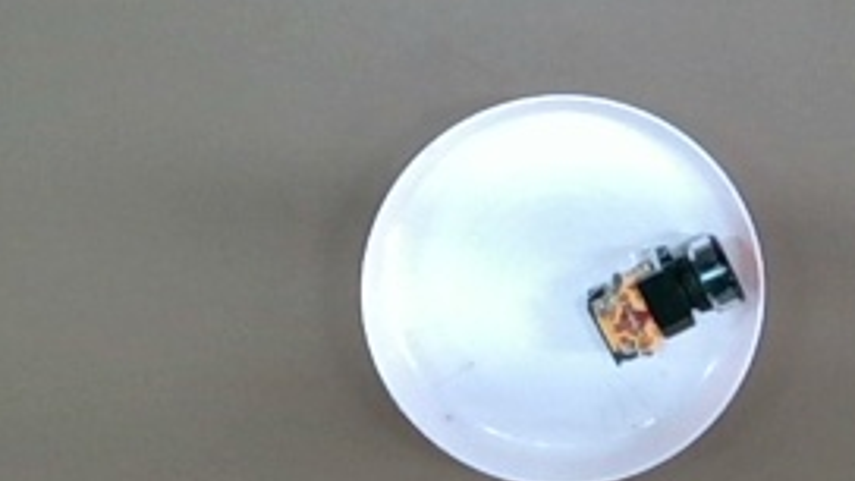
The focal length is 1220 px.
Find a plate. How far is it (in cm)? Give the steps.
Pixel: (545, 190)
Endpoints: (363, 290), (765, 290)
Apparent size = 765 − 363 = 402 px
True size ≈ 18.5 cm
Depth = focal length × true size ÷ apparent size = 1220 × 18.5 ÷ 402 = 56.1 cm
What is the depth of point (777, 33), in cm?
55.8
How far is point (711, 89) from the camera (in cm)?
56.2
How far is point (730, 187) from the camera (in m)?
0.546
